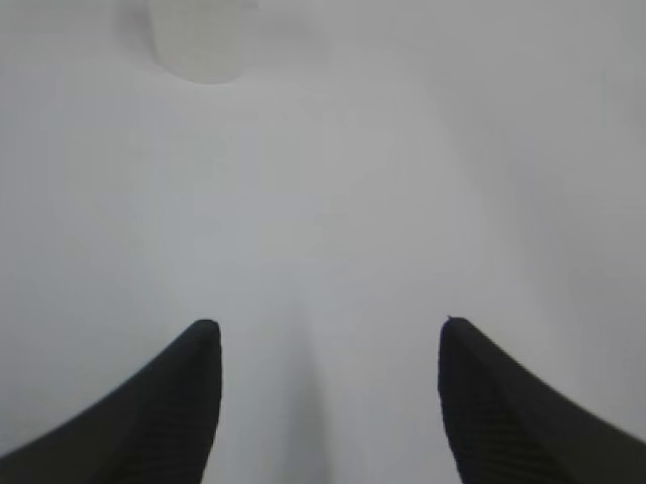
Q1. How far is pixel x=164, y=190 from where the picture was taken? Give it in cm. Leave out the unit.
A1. 23.6

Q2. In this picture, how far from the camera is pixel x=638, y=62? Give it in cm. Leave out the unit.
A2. 45.9

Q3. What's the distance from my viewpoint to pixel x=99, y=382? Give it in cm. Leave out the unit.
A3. 17.4

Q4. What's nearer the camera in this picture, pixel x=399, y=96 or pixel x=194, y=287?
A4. pixel x=194, y=287

